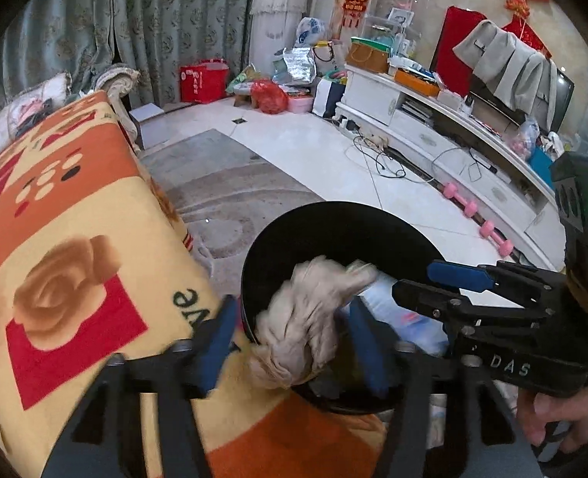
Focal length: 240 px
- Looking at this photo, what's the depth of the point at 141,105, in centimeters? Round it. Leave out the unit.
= 138
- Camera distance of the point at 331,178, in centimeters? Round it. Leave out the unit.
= 111
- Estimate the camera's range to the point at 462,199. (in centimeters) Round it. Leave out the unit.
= 113
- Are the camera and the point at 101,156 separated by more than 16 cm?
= Yep.
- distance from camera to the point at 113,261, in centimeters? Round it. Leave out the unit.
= 15
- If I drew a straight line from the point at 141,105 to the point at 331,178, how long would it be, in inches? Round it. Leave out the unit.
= 63
